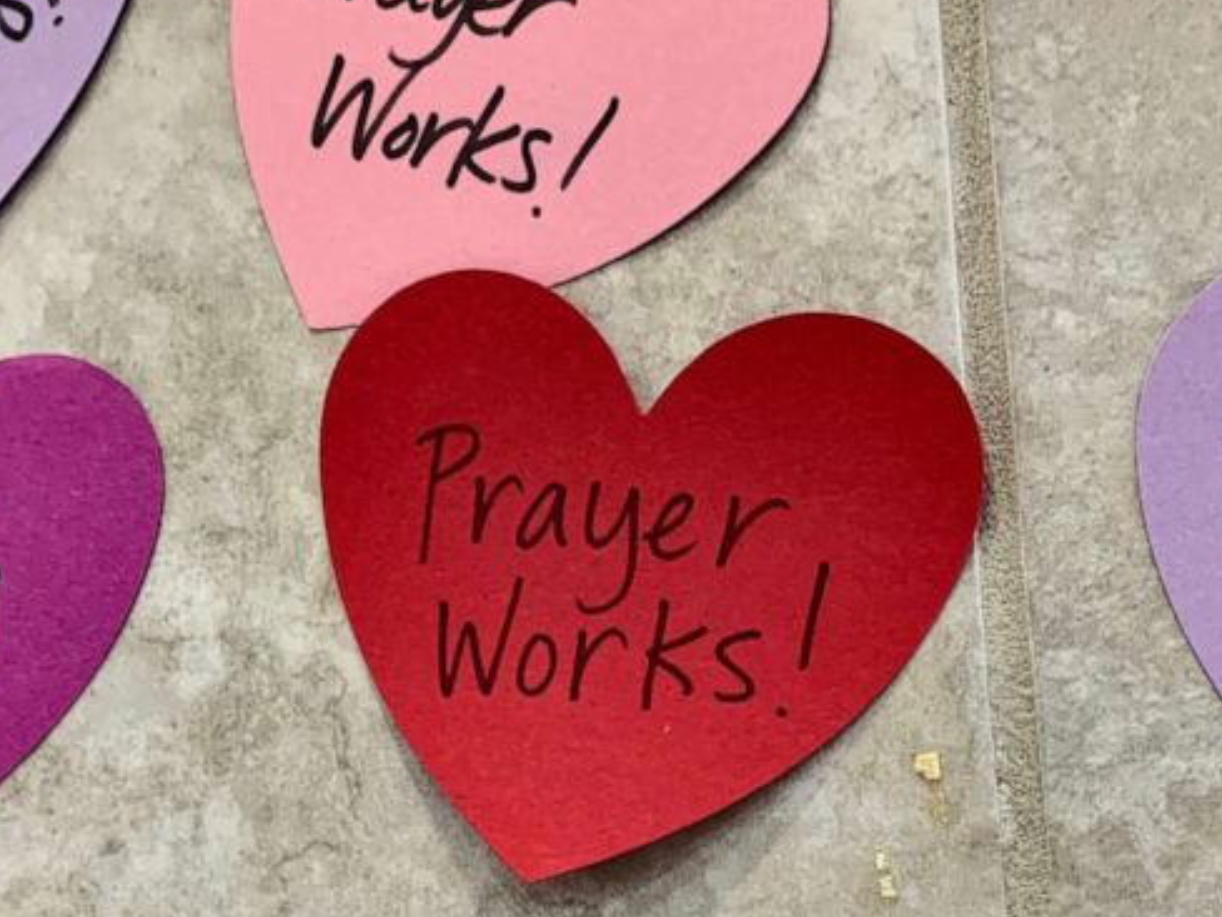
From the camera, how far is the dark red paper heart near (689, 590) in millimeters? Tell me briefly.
364 mm or so.

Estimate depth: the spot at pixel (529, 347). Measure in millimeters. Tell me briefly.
Around 372 mm.

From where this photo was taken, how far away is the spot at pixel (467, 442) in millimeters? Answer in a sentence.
It's 374 mm away.

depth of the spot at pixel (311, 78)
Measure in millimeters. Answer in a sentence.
Its depth is about 385 mm.

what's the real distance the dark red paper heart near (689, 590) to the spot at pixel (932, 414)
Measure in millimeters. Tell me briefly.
Roughly 37 mm in a straight line.

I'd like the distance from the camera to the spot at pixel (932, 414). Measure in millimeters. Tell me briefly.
About 361 mm from the camera.

